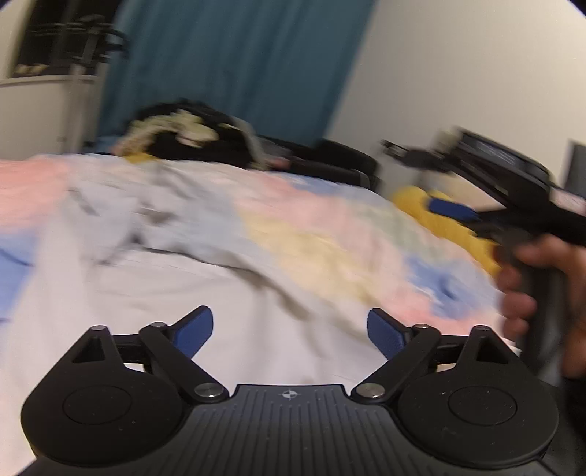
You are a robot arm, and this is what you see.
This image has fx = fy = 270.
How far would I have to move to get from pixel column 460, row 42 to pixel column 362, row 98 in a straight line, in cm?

About 85.5 centimetres.

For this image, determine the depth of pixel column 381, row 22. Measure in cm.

About 148.6 centimetres.

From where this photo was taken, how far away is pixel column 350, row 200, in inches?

About 32.1 inches.

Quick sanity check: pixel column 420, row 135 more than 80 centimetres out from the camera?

Yep.

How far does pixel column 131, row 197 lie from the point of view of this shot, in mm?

About 415 millimetres.

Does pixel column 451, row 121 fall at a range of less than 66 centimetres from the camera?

Nope.

